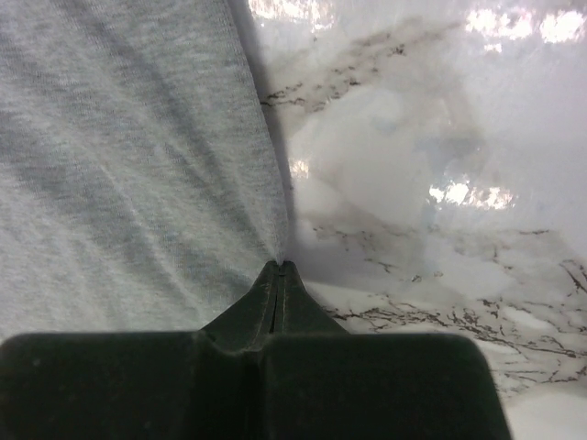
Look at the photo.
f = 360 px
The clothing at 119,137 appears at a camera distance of 14 centimetres.
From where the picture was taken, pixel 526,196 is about 11 centimetres away.
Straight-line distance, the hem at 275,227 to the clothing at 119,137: 7 centimetres.
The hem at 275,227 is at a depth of 14 centimetres.
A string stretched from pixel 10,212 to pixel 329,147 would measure 16 centimetres.
